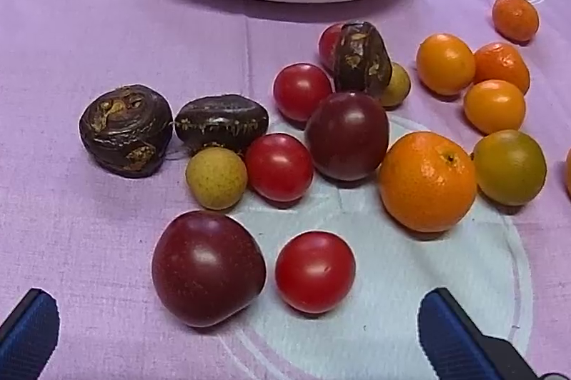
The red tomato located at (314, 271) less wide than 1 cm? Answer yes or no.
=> No.
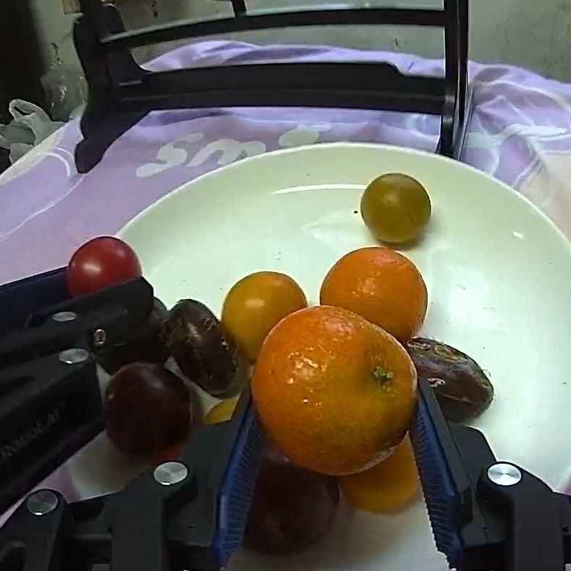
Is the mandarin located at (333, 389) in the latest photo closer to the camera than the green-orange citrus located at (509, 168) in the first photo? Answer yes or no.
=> Yes.
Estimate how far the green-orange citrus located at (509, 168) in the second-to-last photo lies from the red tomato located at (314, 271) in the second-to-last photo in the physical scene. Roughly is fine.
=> 11 cm.
